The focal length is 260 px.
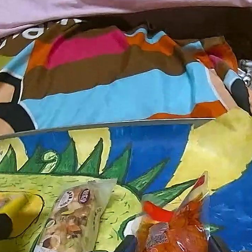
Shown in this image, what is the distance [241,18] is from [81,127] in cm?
55.1

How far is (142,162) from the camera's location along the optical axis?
0.285 m

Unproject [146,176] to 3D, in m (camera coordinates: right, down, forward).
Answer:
(0.021, 0.052, 0.264)

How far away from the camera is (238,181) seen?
0.742 feet

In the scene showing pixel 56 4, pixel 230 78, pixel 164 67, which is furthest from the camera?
pixel 56 4

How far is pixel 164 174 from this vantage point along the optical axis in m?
0.261

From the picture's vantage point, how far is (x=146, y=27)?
0.517m

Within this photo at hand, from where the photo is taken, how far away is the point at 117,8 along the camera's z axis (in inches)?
19.83

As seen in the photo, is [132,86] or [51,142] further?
[132,86]

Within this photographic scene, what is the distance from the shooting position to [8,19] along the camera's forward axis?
0.533 metres

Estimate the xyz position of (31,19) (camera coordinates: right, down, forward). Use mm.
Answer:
(-216, -243, 525)

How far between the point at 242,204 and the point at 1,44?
55.6 cm

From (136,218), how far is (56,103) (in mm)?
244

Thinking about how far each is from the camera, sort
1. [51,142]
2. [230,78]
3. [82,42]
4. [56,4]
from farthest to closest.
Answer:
1. [56,4]
2. [82,42]
3. [230,78]
4. [51,142]

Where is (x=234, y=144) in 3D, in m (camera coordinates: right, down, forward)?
(0.115, 0.018, 0.261)

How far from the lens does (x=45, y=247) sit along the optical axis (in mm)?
157

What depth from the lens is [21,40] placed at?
498 millimetres

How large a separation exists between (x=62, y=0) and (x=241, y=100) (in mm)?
432

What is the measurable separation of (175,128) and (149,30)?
29.3cm

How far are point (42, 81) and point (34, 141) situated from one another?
0.123 m

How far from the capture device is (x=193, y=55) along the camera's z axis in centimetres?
43.8

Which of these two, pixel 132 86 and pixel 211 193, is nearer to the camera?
pixel 211 193

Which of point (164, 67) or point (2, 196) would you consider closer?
point (2, 196)
